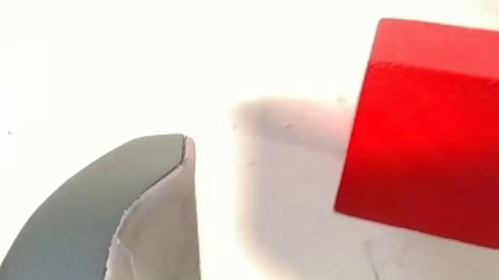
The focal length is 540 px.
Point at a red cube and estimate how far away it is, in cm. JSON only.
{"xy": [452, 128], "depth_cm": 11.4}
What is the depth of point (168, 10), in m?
0.17
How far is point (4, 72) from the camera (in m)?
0.20
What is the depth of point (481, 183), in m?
0.12
